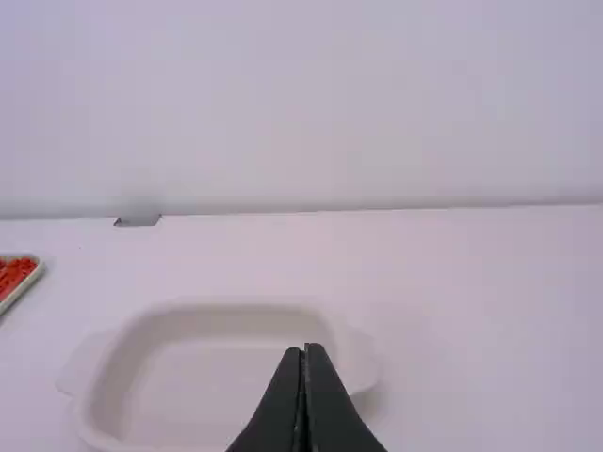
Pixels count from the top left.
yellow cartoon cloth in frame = NO
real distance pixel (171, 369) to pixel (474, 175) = 51.1 centimeters
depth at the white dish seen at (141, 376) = 32.1 centimeters
